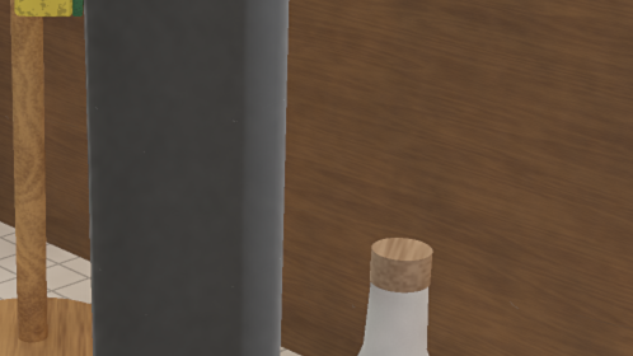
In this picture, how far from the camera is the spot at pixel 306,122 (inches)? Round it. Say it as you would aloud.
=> forty-seven inches
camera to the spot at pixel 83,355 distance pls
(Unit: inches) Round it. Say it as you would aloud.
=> forty-five inches
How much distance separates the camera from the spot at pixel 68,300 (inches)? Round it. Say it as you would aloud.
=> forty-eight inches
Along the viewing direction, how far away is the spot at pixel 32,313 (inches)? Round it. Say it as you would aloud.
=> forty-five inches
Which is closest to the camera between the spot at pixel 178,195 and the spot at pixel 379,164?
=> the spot at pixel 178,195
